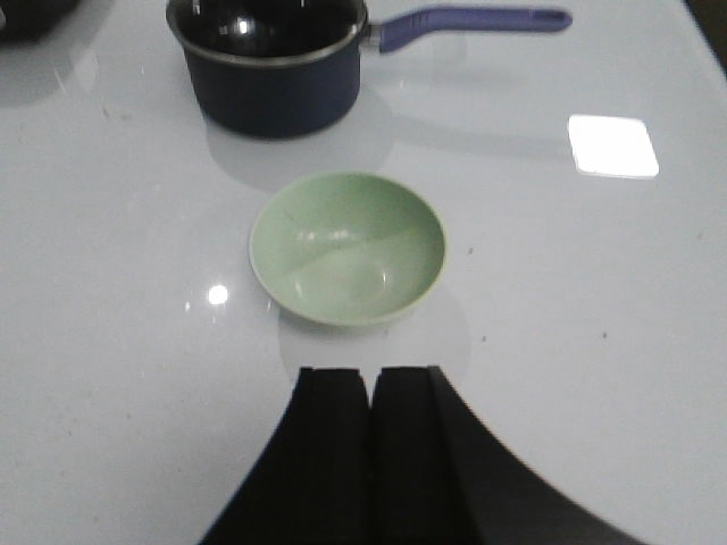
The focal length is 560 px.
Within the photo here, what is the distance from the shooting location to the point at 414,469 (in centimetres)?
8.7

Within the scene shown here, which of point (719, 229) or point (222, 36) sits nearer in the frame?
point (719, 229)

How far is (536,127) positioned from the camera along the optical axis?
54.1 cm

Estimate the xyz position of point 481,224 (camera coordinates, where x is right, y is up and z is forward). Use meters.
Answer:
(0.102, 0.029, 0.469)

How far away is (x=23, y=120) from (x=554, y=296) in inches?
19.35

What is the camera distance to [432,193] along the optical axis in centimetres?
48.6

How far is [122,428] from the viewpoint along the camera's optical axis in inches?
14.03

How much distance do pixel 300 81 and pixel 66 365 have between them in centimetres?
27.8

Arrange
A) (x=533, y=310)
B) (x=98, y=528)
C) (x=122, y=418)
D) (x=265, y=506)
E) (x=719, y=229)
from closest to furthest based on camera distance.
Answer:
(x=265, y=506)
(x=98, y=528)
(x=122, y=418)
(x=533, y=310)
(x=719, y=229)

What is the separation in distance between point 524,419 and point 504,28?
32.7 cm

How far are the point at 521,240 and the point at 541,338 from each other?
9.1 cm

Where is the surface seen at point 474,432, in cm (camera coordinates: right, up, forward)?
(1.9, -2.8, 9.1)

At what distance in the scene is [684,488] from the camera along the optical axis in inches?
13.70

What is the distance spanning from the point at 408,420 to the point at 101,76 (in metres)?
0.57

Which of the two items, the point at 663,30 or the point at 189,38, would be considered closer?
the point at 189,38

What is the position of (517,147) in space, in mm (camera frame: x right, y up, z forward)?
(147, 105, 525)

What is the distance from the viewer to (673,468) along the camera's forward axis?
35.5 cm

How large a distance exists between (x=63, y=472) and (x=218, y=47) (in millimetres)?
384

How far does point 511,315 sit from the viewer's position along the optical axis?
0.42 meters

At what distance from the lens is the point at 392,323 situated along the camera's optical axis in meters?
0.41

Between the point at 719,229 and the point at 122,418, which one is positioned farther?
the point at 719,229

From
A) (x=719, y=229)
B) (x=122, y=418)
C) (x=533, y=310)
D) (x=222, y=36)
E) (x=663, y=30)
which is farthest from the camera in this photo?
(x=663, y=30)

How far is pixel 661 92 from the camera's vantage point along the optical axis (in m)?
0.58
